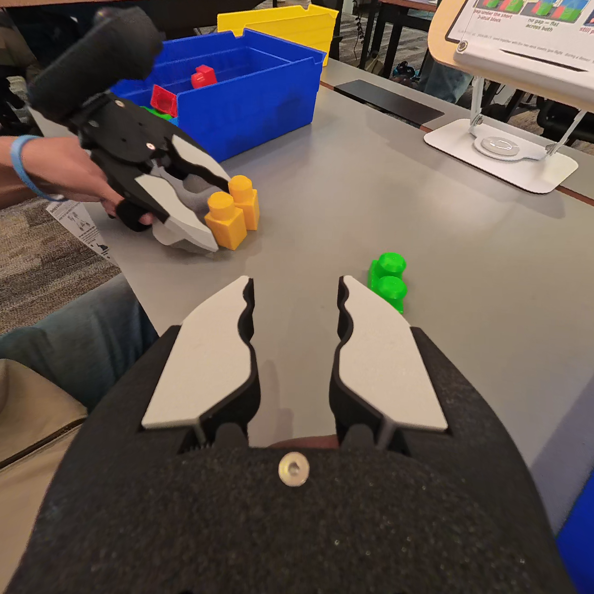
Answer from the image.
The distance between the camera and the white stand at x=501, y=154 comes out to 0.431 metres.
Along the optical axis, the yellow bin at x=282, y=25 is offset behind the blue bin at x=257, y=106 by 0.170 metres.
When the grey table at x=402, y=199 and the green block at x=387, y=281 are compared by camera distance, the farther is the grey table.
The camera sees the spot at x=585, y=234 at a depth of 0.336 metres.
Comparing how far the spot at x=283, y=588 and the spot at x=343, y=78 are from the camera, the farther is the spot at x=343, y=78.
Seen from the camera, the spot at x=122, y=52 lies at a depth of 0.166 metres.
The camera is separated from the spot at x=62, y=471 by 0.052 metres.
